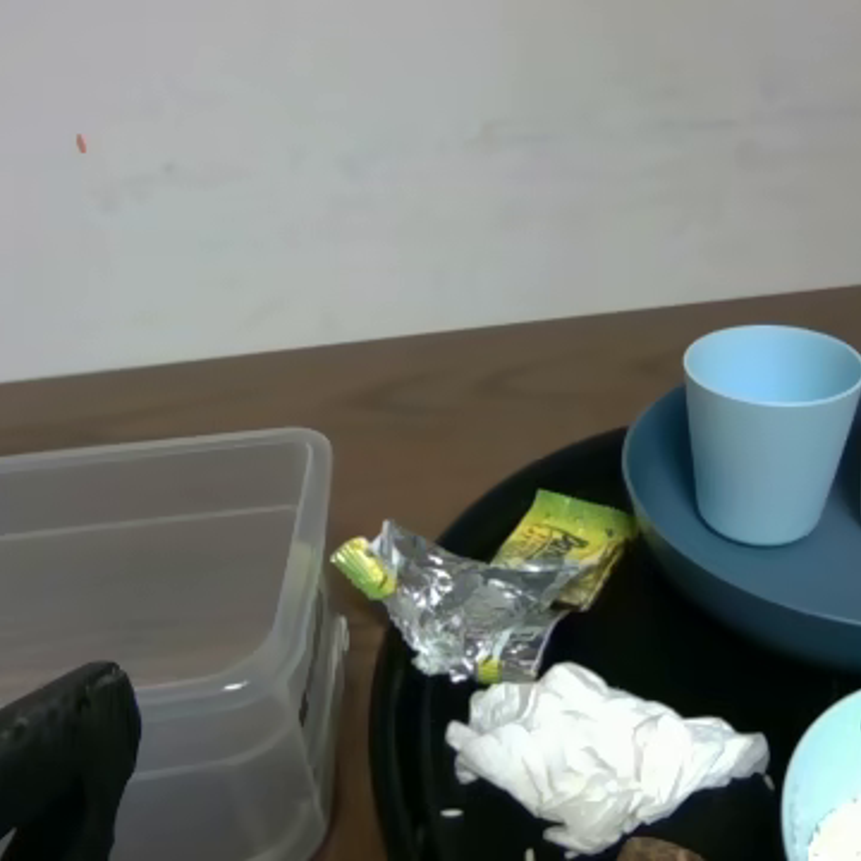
Is the light-blue cup in the direction the gripper goes when it moves left in the camera image?
no
If you cut out the light-blue cup and the yellow wrapper and pasted them in a row keeping their left-to-right order, which would be leftmost, the yellow wrapper or the light-blue cup?
the yellow wrapper
In image coordinates where y increases downward, which object has the smaller y value: the white tissue or the yellow wrapper?
the yellow wrapper
If a sonar at the camera pinged, whose echo would come back last, the white tissue or the yellow wrapper?
the yellow wrapper
In a nearest-first ordering of the white tissue and the light-blue cup by distance from the camera, would placing the light-blue cup first be correct or wrong?
wrong
Seen through the back of a slide of this image, which side holds the white tissue, right or left?
left
